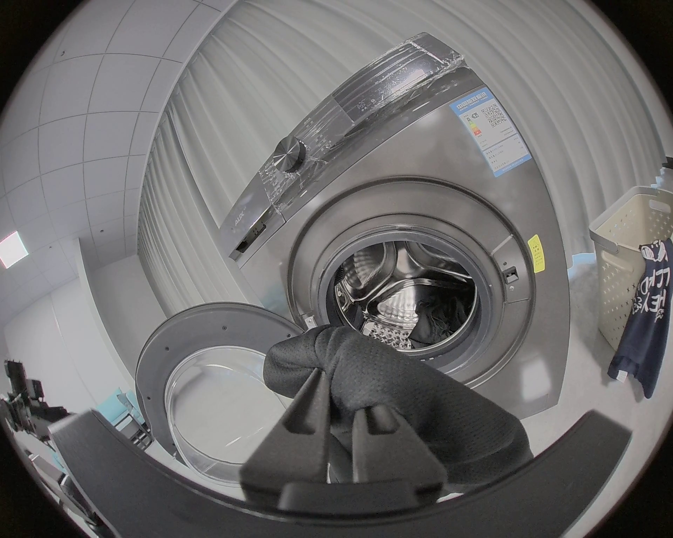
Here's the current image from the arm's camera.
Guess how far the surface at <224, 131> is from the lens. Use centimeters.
87.0
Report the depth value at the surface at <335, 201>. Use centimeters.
27.1
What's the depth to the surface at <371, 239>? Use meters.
0.270
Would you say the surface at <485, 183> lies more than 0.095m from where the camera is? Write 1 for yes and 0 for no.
1
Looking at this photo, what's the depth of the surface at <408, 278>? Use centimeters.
55.7
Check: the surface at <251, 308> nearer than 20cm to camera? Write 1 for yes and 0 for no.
0
